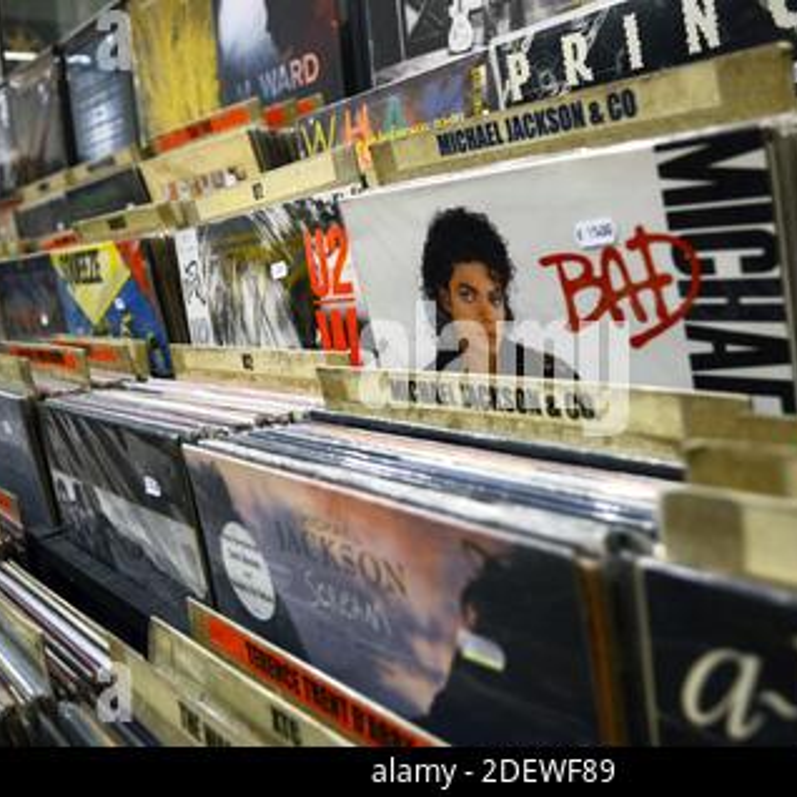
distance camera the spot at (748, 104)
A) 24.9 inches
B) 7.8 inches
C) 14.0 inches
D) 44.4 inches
A)
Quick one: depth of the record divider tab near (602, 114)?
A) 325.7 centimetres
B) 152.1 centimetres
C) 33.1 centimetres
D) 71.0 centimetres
D)
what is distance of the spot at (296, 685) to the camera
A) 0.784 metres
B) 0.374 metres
A)
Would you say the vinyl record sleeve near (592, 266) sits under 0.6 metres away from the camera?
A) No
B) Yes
A)
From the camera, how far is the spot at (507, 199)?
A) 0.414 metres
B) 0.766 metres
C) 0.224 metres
B)
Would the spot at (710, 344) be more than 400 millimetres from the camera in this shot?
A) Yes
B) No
A)
